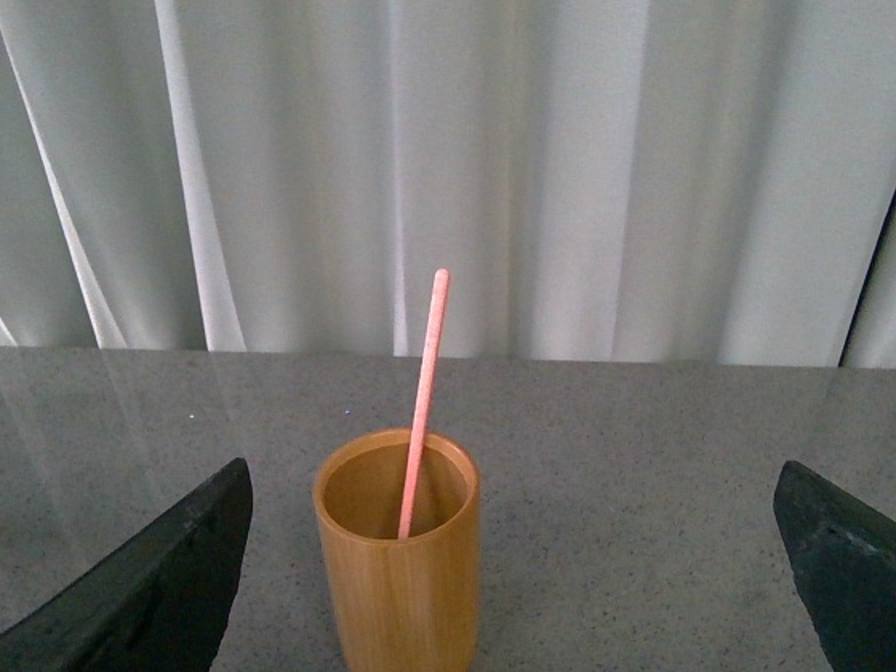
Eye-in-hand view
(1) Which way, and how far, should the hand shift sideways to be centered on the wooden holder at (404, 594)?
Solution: left 29 millimetres
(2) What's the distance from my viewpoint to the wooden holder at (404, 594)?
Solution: 298 millimetres
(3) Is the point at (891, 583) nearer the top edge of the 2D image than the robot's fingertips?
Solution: no
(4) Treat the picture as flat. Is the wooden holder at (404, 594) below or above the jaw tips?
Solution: below
